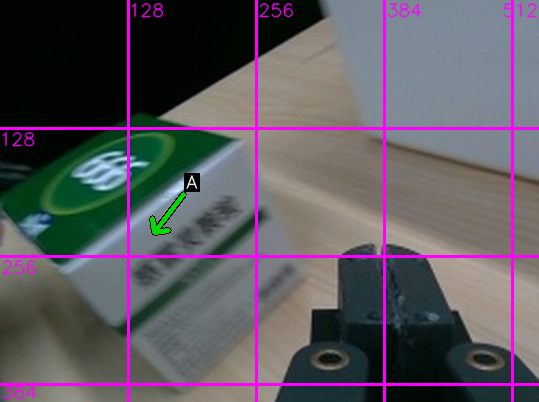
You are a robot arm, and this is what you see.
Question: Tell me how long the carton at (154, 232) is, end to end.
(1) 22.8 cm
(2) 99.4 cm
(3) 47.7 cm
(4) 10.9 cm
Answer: 4

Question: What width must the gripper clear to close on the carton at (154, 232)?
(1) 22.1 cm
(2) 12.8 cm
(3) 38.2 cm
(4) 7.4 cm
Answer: 4

